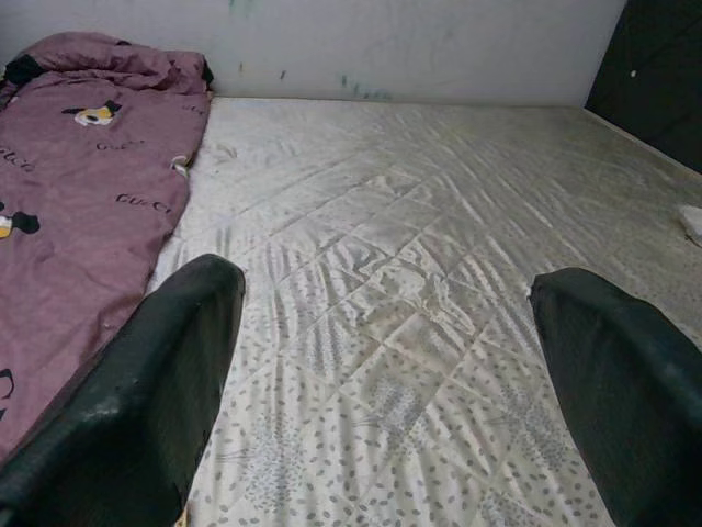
Input: Camera distance of point (x=315, y=340)? Measure in m. Roughly is fine.
Output: 0.58 m
Input: How far away does point (x=306, y=121) sit from the point where this was shot? Measure in m. Roughly is fine.
Output: 1.20 m
Input: Estimate depth: point (x=409, y=401). Measure in m. Roughly is fine.
Output: 0.52 m
Input: Check whether point (x=156, y=345) lies at a greater depth than point (x=488, y=166). True or false?
Output: False
Input: What depth would a depth sensor at the camera report for point (x=76, y=258)? Measure in m. Roughly is fine.
Output: 0.63 m
